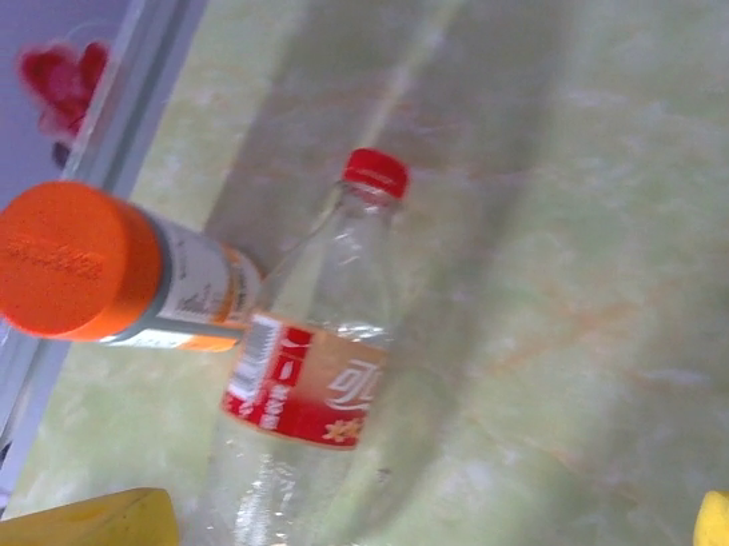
To center the orange-capped container at pixel <95, 268> on the tool axis, the gripper moves 0.108 meters to the left and 0.006 meters up.
Along where the gripper points, the separation between its tips and the orange-capped container at pixel <95, 268> is 0.081 meters.
